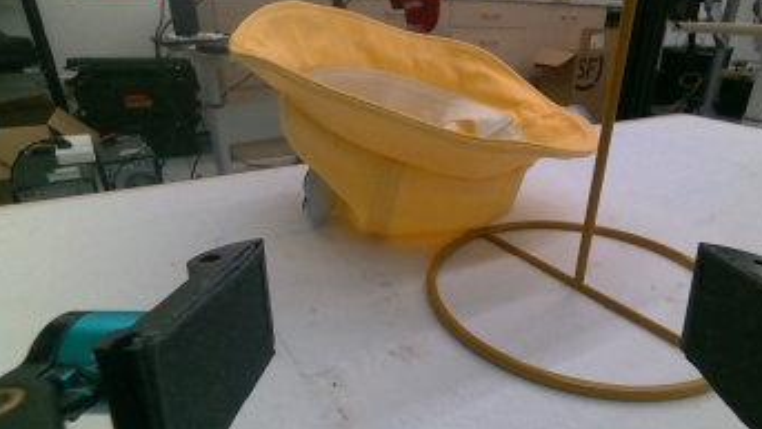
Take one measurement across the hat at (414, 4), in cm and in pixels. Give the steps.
Physical size ≈ 15.8 cm
Opposite edges: (392, 4), (438, 4)
Size in the image = 438 − 392 = 46 px
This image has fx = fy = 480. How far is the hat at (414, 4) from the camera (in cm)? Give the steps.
Depth = focal length × physical size / size in the image = 480 × 15.8 / 46 = 164.9 cm
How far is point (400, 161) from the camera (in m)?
0.25
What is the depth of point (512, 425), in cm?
17.2
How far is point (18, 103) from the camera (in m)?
1.99
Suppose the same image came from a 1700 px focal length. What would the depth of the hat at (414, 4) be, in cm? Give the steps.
Depth = focal length × physical size / size in the image = 1700 × 15.8 / 46 = 583.9 cm
